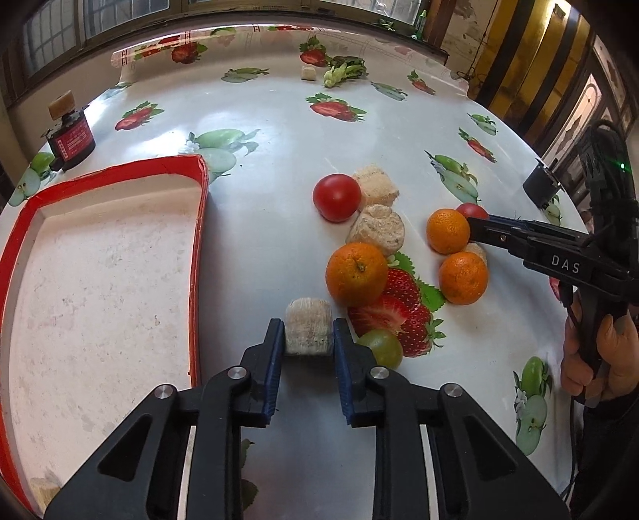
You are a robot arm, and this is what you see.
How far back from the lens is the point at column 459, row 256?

14.0 centimeters.

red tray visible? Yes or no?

Yes.

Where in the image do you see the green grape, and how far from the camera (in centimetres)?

column 379, row 347, 10.9 centimeters

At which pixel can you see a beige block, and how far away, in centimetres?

column 308, row 326, 11.1 centimeters

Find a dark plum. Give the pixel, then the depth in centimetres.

Not found.

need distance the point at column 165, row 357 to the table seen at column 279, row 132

22.2 centimeters.

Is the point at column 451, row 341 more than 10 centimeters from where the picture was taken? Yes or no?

Yes.

